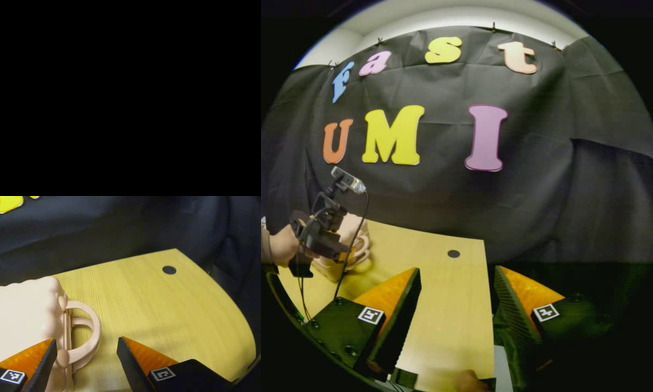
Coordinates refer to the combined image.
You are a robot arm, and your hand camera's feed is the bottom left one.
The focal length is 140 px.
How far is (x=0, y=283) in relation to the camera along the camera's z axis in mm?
382

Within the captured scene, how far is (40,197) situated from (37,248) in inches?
7.91

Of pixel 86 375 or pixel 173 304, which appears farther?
pixel 173 304

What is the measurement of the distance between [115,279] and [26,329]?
13.58 inches

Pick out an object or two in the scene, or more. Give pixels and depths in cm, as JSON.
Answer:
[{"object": "pale pink closed suitcase", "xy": [15, 324], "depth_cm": 14.6}, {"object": "bare wooden table", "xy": [166, 316], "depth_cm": 36.1}]

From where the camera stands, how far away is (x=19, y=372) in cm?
5.7

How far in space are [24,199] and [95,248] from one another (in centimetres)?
31.3

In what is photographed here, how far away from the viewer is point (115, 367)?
0.26 meters

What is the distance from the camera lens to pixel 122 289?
16.78 inches

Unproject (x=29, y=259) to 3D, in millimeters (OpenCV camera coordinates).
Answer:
(-349, -138, 367)

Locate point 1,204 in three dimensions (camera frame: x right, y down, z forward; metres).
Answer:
(-0.366, -0.317, 0.182)

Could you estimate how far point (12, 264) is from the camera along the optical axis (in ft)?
1.15

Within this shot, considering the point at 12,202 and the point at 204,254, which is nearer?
the point at 12,202

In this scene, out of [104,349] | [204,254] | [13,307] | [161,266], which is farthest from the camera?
[204,254]

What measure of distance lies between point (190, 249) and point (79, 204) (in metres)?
0.52

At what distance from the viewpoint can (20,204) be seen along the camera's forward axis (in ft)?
0.72

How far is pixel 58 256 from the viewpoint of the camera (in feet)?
1.36

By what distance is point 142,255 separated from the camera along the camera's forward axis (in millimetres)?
556
